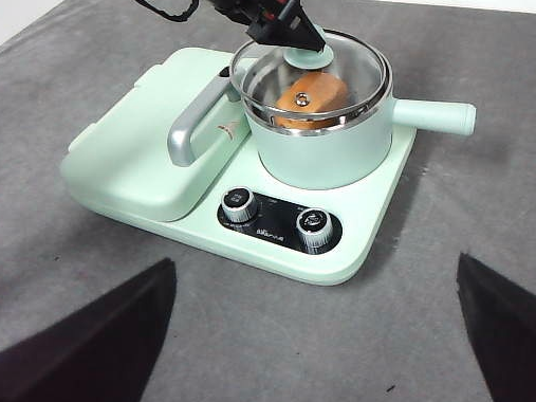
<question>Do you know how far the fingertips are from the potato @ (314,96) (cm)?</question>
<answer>It measures 36.3 cm.</answer>
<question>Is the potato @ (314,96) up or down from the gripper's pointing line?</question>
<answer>The gripper should go down.</answer>
